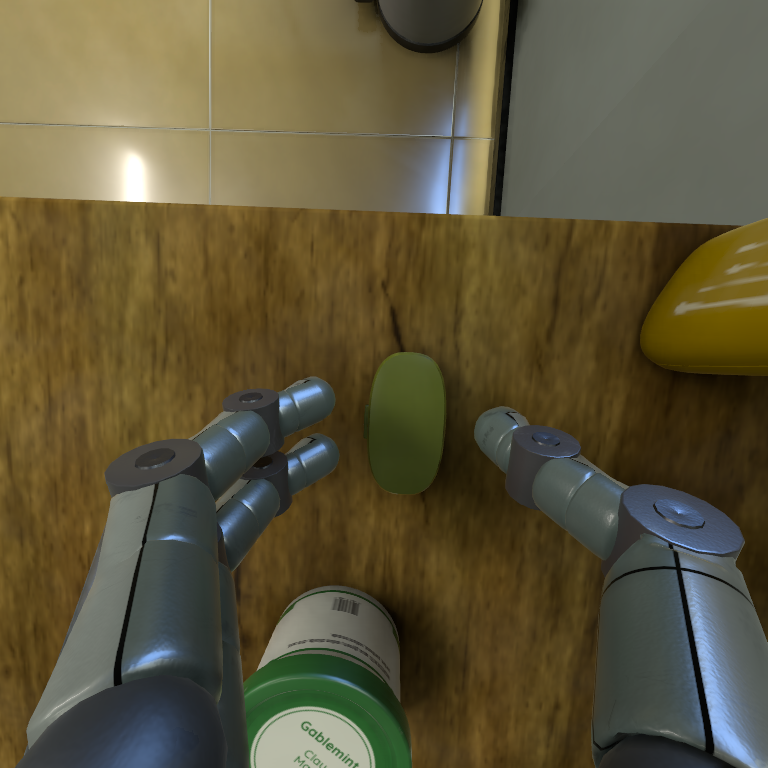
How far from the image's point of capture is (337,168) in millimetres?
865

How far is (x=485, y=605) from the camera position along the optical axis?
0.550 ft

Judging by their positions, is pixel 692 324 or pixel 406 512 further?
pixel 406 512

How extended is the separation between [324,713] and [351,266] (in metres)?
0.170

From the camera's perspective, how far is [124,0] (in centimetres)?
84.5

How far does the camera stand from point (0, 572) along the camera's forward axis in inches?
6.93

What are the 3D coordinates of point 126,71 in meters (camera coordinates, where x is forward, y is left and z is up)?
(0.862, 0.639, 0.776)

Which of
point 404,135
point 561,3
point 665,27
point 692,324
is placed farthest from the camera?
point 404,135

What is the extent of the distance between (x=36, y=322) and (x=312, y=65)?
1010 millimetres

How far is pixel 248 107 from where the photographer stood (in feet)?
2.817

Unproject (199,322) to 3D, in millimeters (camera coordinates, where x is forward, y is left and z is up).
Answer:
(160, 85, 28)

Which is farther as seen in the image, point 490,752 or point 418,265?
point 490,752

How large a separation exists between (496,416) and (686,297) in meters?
0.088

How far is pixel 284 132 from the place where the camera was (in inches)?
33.98

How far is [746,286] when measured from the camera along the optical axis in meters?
0.108

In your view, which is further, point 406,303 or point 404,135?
point 404,135

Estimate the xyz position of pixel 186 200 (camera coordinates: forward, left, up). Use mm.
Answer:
(887, 505, 469)

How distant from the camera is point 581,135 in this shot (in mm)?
453

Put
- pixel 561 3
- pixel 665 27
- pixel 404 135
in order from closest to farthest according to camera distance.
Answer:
1. pixel 665 27
2. pixel 561 3
3. pixel 404 135

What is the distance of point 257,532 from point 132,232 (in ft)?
0.484

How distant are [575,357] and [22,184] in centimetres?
136.1

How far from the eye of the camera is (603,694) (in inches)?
1.90

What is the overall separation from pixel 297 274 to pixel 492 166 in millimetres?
894
